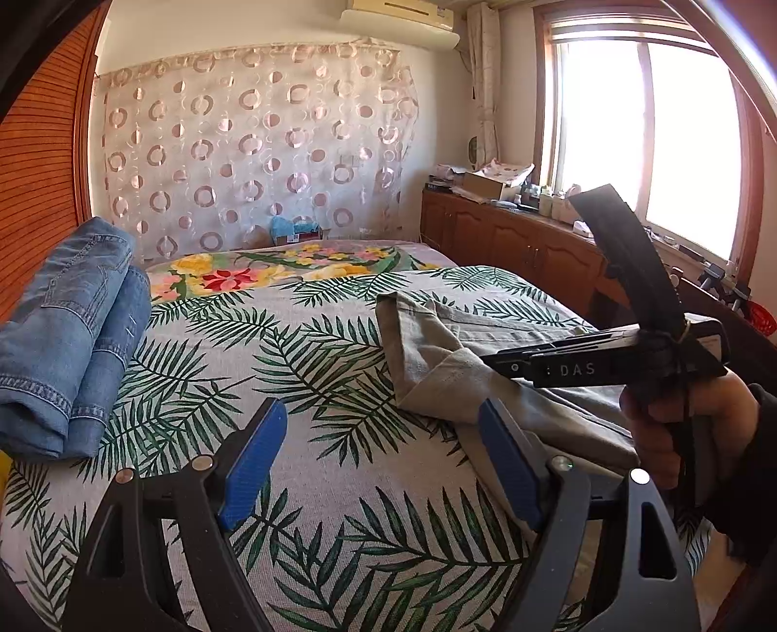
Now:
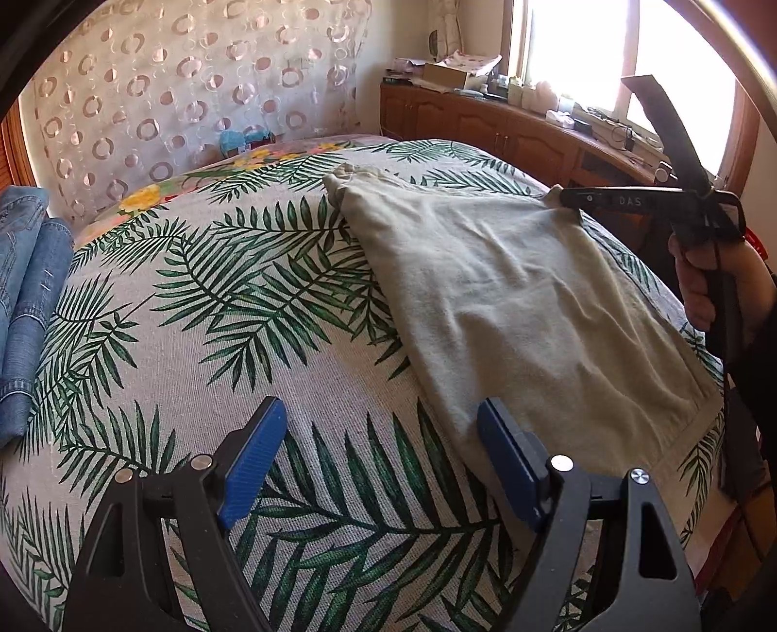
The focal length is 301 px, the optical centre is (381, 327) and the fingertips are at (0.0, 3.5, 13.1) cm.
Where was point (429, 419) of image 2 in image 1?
[484, 492]
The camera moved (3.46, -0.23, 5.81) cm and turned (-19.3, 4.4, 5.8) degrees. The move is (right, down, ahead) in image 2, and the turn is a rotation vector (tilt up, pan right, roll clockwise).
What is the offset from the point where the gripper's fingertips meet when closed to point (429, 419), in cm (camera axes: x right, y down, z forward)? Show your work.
In image 1: (484, 492)
Lens distortion: too large to triangulate
Depth ≈ 11.8 cm
Right of the camera = (x − centre x) × depth ÷ focal length = (429 − 381) × 11.8 ÷ 301 = 1.9 cm
Down from the camera = (y − centre y) × depth ÷ focal length = (419 − 327) × 11.8 ÷ 301 = 3.6 cm
Offset = (right, down, depth) − fingertips = (1.9, 3.6, 11.8) − (0.0, 3.5, 13.1) = (1.9, 0.1, -1.3) cm
Between the fingers? yes
